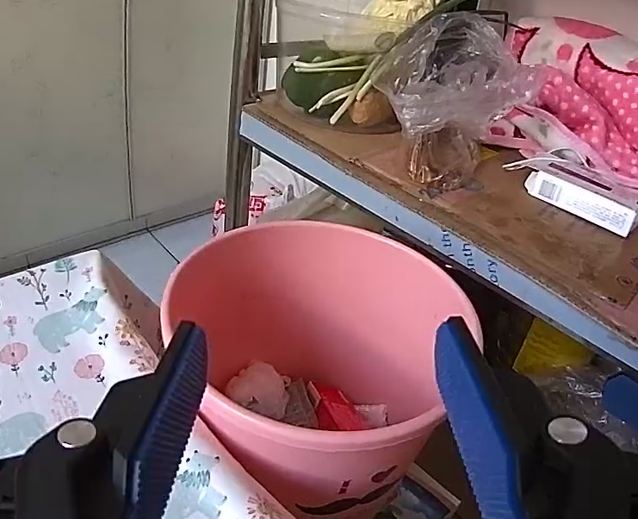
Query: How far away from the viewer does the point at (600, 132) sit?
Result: 587mm.
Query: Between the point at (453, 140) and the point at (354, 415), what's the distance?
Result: 306mm.
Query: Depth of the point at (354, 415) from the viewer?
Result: 487mm.
